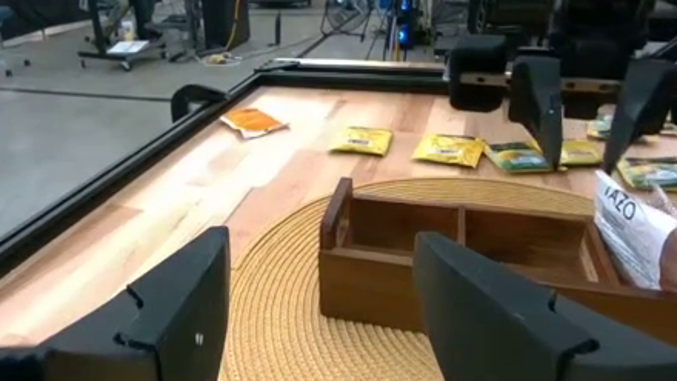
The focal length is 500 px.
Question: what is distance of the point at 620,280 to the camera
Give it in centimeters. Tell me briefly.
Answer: Approximately 31 cm.

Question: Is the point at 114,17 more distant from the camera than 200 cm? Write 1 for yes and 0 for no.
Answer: 1

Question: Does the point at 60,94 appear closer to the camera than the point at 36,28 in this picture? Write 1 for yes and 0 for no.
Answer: 1

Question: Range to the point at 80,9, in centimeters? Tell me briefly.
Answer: 449 cm or so.

